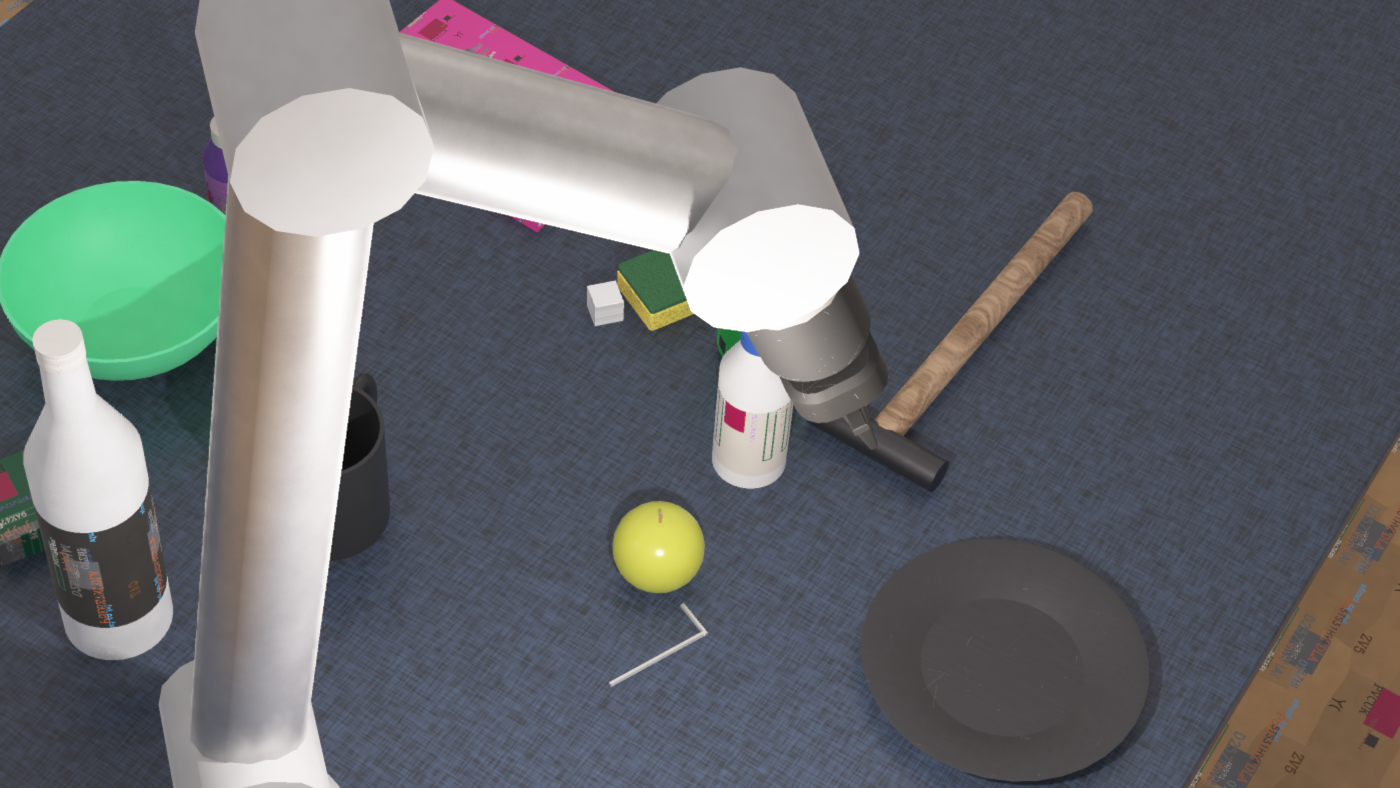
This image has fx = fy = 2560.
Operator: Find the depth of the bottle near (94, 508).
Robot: 1.65 meters
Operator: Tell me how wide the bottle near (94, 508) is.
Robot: 0.07 meters
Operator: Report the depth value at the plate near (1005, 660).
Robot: 1.82 meters
